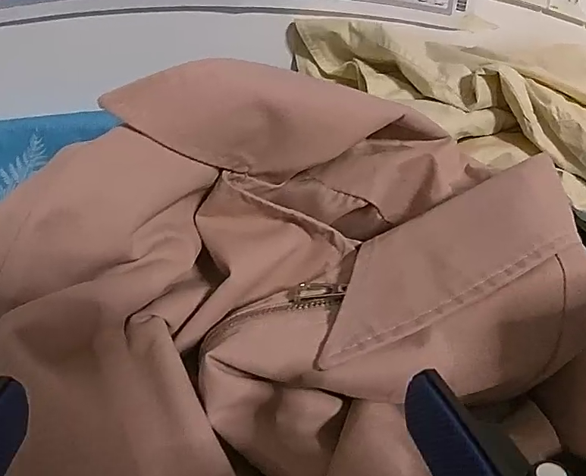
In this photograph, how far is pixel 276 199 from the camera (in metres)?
0.226

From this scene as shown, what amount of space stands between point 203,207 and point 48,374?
0.104 m

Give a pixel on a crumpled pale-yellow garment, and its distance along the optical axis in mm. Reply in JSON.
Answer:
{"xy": [553, 119], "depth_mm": 315}

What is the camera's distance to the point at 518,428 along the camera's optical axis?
178 millimetres

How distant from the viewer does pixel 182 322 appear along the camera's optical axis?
0.637ft

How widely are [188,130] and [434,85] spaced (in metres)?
0.230

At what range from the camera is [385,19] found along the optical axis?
0.394 metres

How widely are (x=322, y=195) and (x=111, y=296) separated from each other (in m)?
0.113

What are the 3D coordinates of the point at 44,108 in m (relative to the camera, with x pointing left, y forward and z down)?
(0.215, 0.359, -0.116)

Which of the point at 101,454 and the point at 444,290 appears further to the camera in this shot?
the point at 444,290

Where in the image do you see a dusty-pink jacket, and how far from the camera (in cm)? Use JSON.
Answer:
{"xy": [136, 331], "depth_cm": 17.0}

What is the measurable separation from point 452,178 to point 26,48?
340mm

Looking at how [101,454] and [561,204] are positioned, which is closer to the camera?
[101,454]

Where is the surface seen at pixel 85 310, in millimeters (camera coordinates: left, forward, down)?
(75, 158, 27)

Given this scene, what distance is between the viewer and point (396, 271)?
0.189 meters

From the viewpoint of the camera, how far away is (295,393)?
16.8cm

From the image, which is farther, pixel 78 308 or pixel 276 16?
pixel 276 16

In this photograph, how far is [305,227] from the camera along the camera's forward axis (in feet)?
0.708

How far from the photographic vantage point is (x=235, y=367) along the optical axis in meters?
0.163
